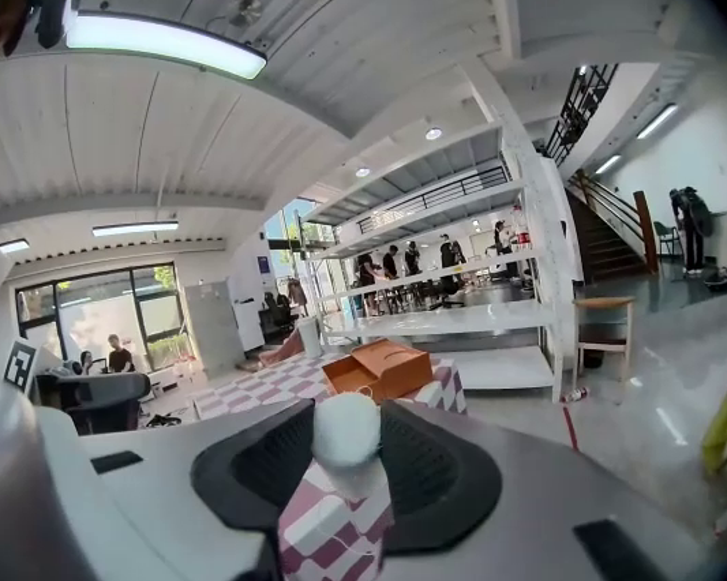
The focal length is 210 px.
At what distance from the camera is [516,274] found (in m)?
4.281

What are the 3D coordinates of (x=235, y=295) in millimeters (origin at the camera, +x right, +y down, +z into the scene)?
(-3026, 96, 4341)

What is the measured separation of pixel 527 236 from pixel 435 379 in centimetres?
133.5

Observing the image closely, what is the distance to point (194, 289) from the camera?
10.849 feet

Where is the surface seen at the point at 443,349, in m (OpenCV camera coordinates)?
(0.887, 0.643, 2.141)

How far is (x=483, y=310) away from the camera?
64.09 inches

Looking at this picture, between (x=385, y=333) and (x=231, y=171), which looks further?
(x=231, y=171)

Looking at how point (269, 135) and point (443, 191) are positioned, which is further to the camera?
point (443, 191)

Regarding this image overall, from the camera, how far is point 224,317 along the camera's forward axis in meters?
3.741

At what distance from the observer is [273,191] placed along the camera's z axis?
2.950m

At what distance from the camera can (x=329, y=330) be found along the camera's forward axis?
2.114m

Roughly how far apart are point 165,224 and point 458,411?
3614mm

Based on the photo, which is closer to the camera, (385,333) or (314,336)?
(314,336)

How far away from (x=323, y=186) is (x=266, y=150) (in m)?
5.763

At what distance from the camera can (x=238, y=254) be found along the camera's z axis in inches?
180.69

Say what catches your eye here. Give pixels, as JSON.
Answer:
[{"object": "wooden stool", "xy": [602, 347]}]

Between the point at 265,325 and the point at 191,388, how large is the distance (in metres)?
2.090

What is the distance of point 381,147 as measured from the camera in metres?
6.687
